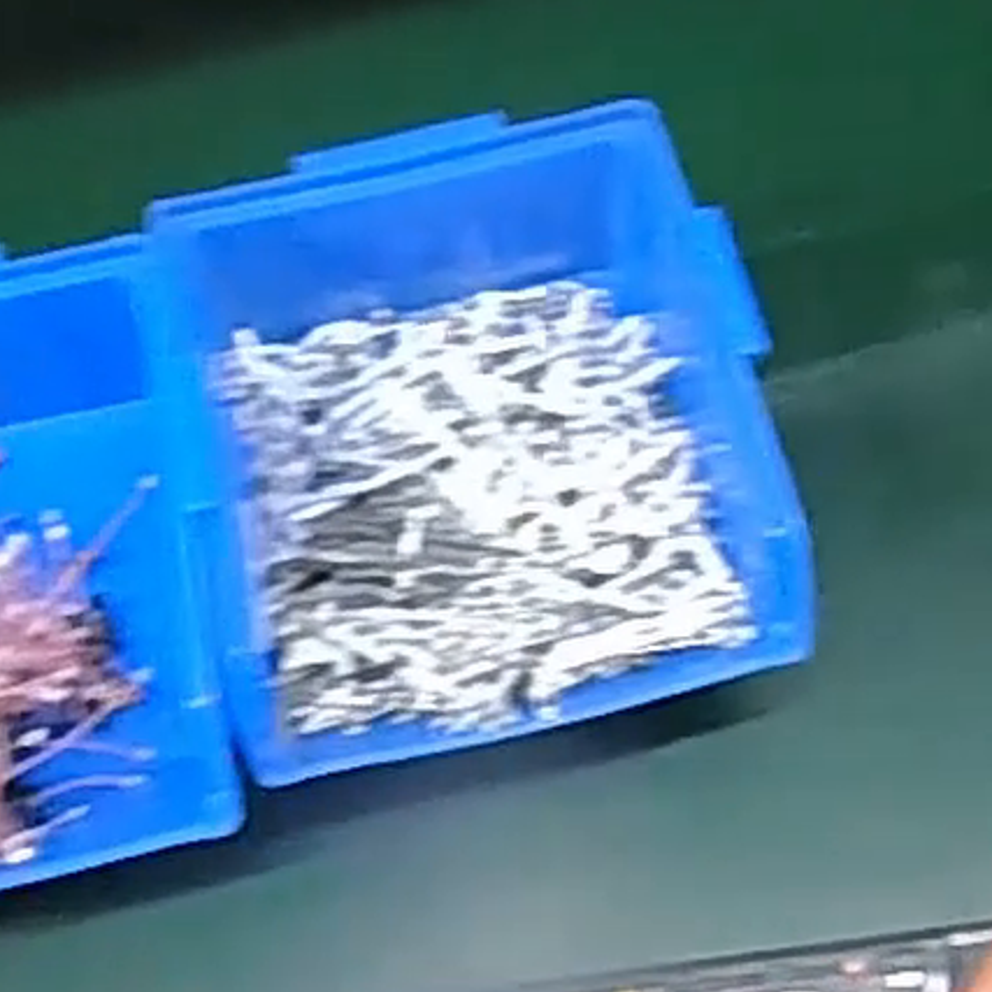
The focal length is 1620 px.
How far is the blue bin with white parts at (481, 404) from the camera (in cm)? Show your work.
Edge pixels: (427, 130), (552, 731)
True size ≈ 14.5 cm
Size in the image = √((552 - 427)² + (731 - 130)²) = 614 px
Distance from the camera = focal length · true size / size in the image = 1620 · 14.5 / 614 = 38.3 cm
